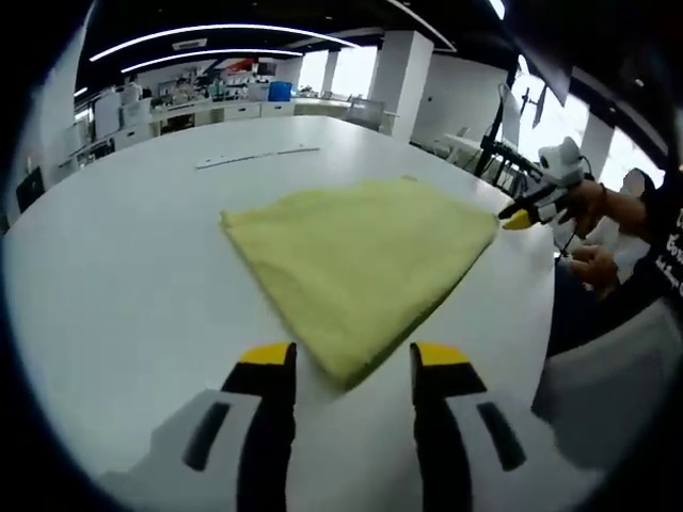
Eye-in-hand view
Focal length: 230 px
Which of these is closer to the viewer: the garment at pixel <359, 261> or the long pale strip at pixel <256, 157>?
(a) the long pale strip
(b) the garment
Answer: b
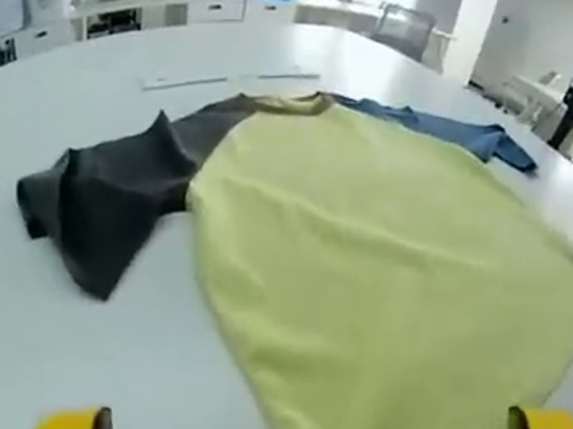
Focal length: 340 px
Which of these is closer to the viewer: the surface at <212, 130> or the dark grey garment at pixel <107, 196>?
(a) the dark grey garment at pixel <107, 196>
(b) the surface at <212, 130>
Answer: a
